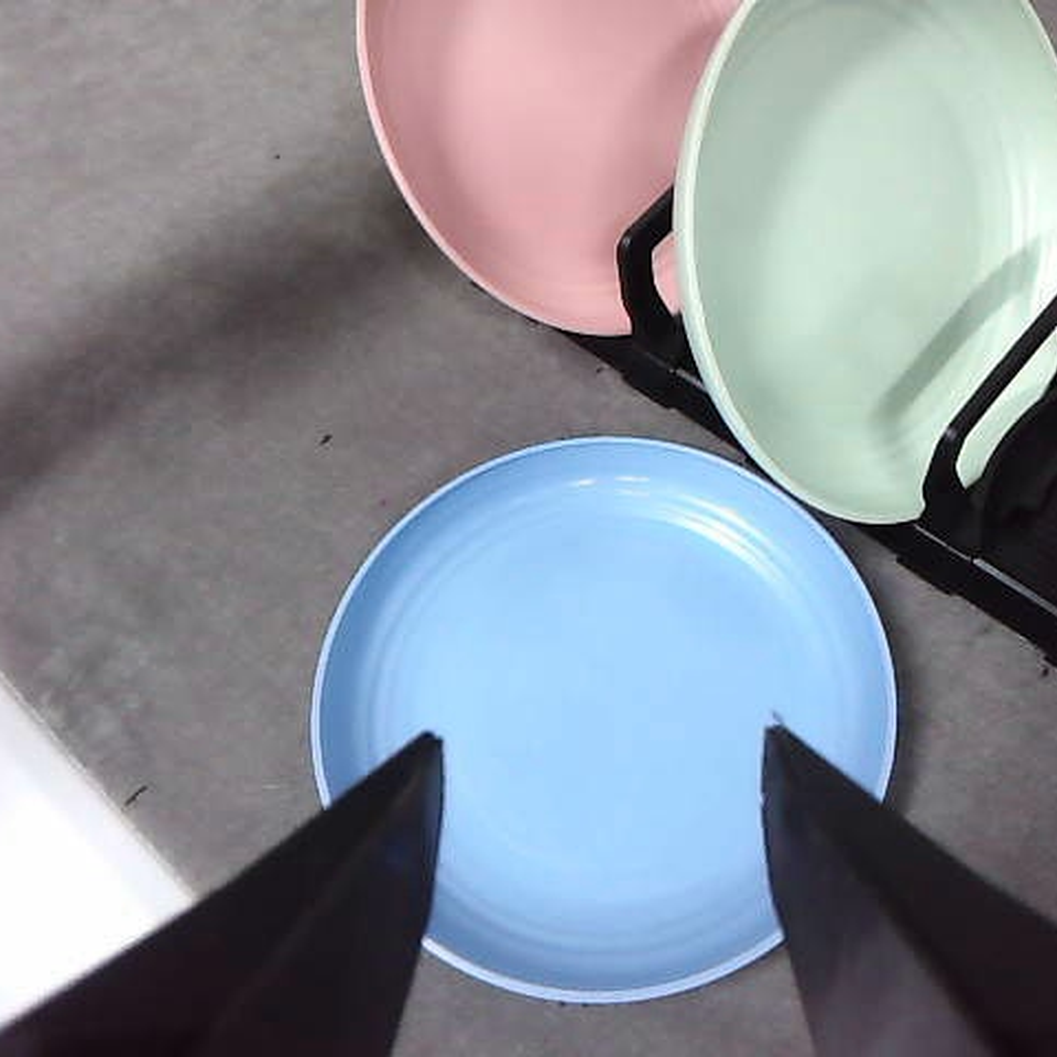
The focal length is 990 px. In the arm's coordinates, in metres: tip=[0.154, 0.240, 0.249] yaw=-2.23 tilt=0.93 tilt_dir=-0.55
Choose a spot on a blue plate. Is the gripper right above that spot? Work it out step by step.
Blue plate: at (602, 611)
Where the gripper would land: (692, 990)
Offset right in the picture ≈ -0.028 m
Offset up in the picture ≈ 0.131 m
Picture right, in the arm's axes = (cos(yaw), sin(yaw)) = (cos(-2.23), sin(-2.23)) = (-0.612, -0.790)
Picture up, in the arm's axes = (-sin(yaw), cos(yaw)) = (0.790, -0.612)
Move = offset right * picture right + offset up * picture up = -0.028 * (-0.612, -0.790) + 0.131 * (0.790, -0.612) = (0.121, -0.058) m
Goal = tip + move = (0.154, 0.240) + (0.121, -0.058) = (0.275, 0.182) m
Length of the move = sqrt(0.121^2 + (-0.058)^2) = 0.134 m
Lined up (within 0.02 m)? 0.134 >= 0.02, so no
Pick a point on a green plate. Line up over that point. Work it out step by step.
Green plate: at (879, 175)
Where the gripper would land: (692, 990)
Offset right in the picture ≈ 0.084 m
Offset up in the picture ≈ 0.265 m
Picture right, in the arm's axes = (cos(yaw), sin(yaw)) = (cos(-2.23), sin(-2.23)) = (-0.612, -0.790)
Picture up, in the arm's axes = (-sin(yaw), cos(yaw)) = (0.790, -0.612)
Move = offset right * picture right + offset up * picture up = 0.084 * (-0.612, -0.790) + 0.265 * (0.790, -0.612) = (0.158, -0.229) m
Goal = tip + move = (0.154, 0.240) + (0.158, -0.229) = (0.312, 0.011) m
Length of the move = sqrt(0.158^2 + (-0.229)^2) = 0.278 m
Lined up to begin with (within 0.02 m)? 0.278 >= 0.02, so no
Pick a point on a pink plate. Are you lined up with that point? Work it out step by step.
Pink plate: at (527, 120)
Where the gripper would land: (692, 990)
Offset right in the picture ≈ -0.050 m
Offset up in the picture ≈ 0.318 m
Picture right, in the arm's axes = (cos(yaw), sin(yaw)) = (cos(-2.23), sin(-2.23)) = (-0.612, -0.790)
Picture up, in the arm's axes = (-sin(yaw), cos(yaw)) = (0.790, -0.612)
Move = offset right * picture right + offset up * picture up = -0.050 * (-0.612, -0.790) + 0.318 * (0.790, -0.612) = (0.282, -0.155) m
Goal = tip + move = (0.154, 0.240) + (0.282, -0.155) = (0.436, 0.085) m
Length of the move = sqrt(0.282^2 + (-0.155)^2) = 0.322 m
Lined up (within 0.02 m)? 0.322 >= 0.02, so no
